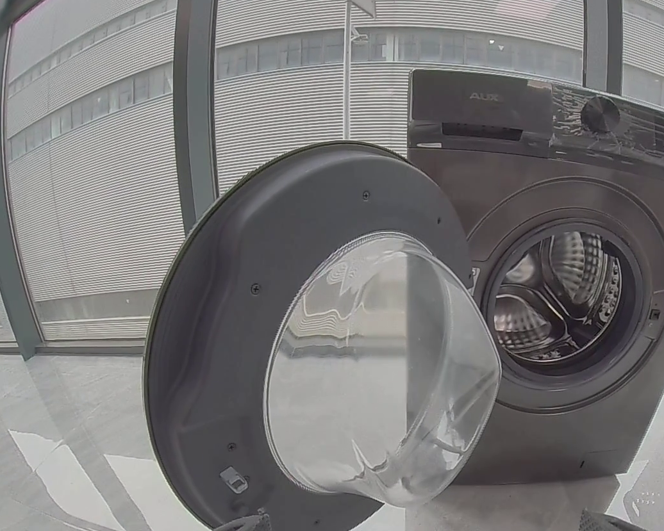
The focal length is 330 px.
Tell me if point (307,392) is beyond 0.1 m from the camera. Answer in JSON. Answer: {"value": true}
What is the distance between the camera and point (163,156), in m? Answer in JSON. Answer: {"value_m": 1.372}
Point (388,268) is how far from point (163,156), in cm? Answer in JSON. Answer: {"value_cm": 136.7}
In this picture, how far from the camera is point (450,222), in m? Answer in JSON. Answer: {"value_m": 0.401}
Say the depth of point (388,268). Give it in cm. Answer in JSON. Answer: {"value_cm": 32.7}
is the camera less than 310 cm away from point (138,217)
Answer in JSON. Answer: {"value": true}
